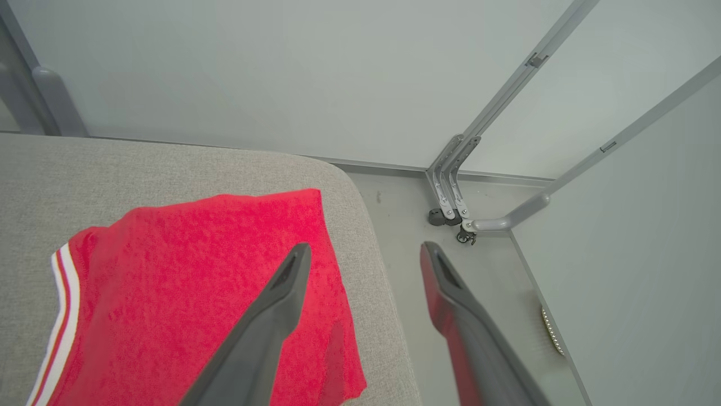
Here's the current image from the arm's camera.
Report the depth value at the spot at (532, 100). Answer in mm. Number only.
787
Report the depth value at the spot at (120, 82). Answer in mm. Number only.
503
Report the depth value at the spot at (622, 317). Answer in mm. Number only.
612
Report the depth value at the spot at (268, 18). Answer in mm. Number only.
474
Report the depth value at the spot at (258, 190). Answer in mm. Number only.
345
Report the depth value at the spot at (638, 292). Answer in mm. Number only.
592
